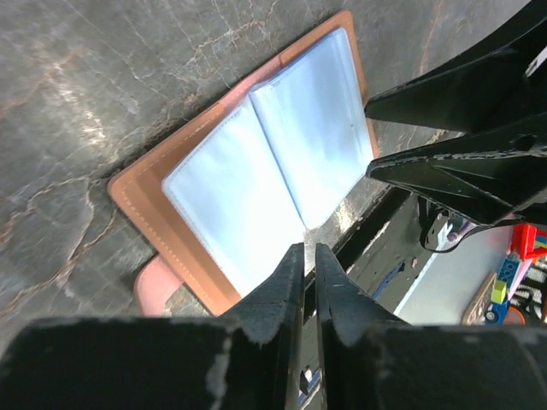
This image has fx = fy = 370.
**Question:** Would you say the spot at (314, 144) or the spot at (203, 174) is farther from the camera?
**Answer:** The spot at (314, 144).

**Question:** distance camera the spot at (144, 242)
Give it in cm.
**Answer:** 16.2 centimetres.

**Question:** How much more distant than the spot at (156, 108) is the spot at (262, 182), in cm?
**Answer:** 3.7 centimetres.

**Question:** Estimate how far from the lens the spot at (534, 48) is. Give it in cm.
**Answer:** 17.6 centimetres.

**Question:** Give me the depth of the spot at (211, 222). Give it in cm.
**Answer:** 16.8 centimetres.

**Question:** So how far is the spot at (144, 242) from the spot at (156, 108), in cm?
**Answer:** 5.6 centimetres.

